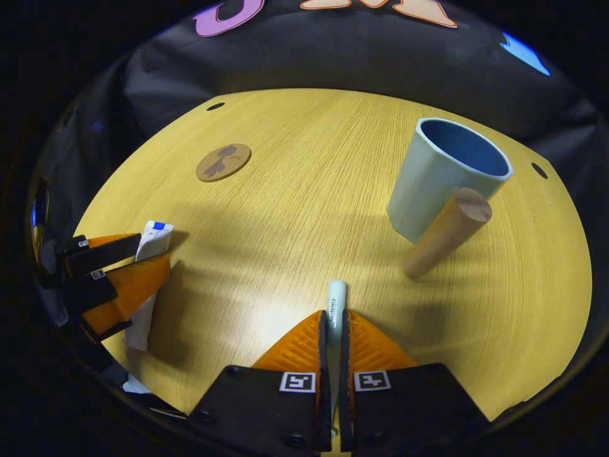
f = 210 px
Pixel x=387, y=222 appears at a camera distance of 19 cm.
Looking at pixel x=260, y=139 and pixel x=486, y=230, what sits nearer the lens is pixel x=486, y=230.
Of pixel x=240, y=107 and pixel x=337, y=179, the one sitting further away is pixel x=240, y=107.
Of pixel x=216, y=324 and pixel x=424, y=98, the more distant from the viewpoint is pixel x=424, y=98.
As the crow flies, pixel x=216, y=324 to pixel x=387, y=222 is 20 cm.
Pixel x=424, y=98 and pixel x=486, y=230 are 45 cm apart.
